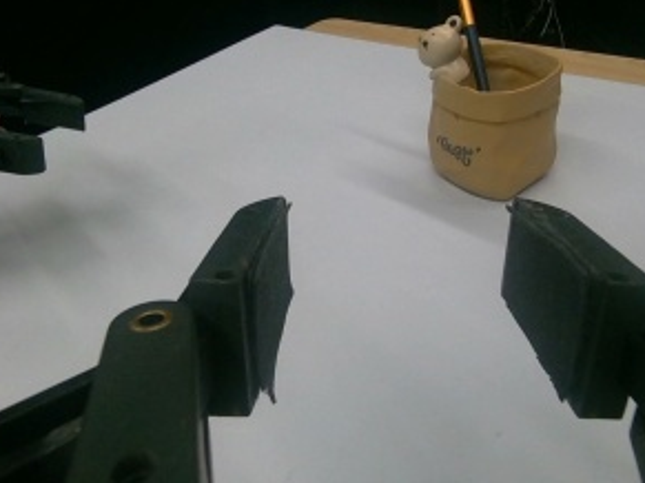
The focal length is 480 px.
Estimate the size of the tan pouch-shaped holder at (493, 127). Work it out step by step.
True size ≈ 10.3 cm
Edges: (487, 198), (499, 45)
Apparent size = √((499 − 487)² + (198 − 45)²) = 153 px
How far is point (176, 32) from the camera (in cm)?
89.8
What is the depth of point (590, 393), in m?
0.075
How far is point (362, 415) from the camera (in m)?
0.218
